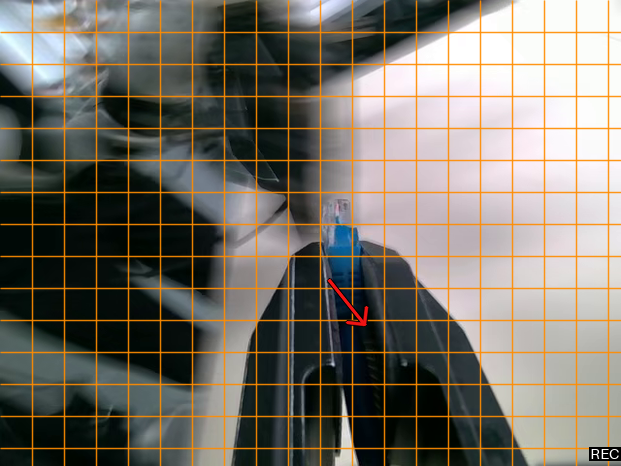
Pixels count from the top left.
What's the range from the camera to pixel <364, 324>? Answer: ~3.0 inches.
